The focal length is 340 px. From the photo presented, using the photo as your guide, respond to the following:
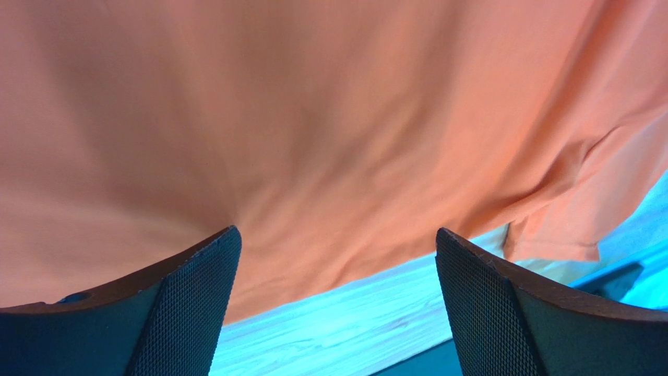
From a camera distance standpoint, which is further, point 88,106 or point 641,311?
point 88,106

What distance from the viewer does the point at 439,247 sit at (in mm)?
142

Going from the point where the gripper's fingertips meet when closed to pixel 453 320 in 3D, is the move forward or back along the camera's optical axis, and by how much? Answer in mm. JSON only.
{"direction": "back", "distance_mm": 25}

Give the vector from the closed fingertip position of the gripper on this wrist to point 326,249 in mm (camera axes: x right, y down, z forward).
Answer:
(-6, 14, 43)

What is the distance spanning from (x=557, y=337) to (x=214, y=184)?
0.13m

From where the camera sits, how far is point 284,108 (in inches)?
5.46

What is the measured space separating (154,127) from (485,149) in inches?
6.82

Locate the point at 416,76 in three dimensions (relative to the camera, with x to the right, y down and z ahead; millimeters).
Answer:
(36, -53, 156)

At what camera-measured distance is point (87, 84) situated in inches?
4.25

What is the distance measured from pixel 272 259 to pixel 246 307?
3.7cm

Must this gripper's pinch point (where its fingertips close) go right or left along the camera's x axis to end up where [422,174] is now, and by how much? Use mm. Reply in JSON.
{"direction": "right", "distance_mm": 48}

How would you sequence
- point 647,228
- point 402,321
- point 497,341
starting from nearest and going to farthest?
point 497,341 < point 402,321 < point 647,228

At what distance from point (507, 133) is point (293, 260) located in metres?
0.15

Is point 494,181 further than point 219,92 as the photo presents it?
Yes

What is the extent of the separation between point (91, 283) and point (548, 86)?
25.5cm

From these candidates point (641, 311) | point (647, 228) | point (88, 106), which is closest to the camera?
point (641, 311)

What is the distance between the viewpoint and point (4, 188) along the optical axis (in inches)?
4.48

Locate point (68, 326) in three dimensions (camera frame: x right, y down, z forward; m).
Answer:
(-0.044, 0.022, 0.055)

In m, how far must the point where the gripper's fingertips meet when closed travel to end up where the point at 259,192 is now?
0.04

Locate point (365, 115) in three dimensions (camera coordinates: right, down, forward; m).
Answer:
(0.012, -0.035, 0.156)

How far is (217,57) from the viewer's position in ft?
0.39

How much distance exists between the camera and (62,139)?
11.3 cm

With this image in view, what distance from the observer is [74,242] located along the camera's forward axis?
5.24 inches

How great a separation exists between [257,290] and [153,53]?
0.13m

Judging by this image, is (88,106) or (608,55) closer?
(88,106)

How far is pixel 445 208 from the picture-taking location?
0.22 m

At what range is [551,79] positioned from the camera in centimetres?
19.3
